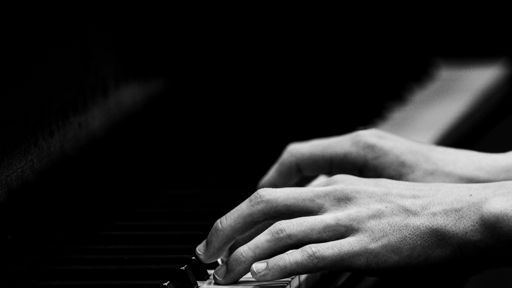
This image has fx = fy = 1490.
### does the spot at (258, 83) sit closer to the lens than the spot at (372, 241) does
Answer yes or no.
No

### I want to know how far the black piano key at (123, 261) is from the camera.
0.736 meters

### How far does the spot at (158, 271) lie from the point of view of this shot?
0.722 meters

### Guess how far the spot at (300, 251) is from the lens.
0.710 meters

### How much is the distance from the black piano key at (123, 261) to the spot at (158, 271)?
0.023 meters

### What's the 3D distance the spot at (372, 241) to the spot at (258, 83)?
0.363 meters

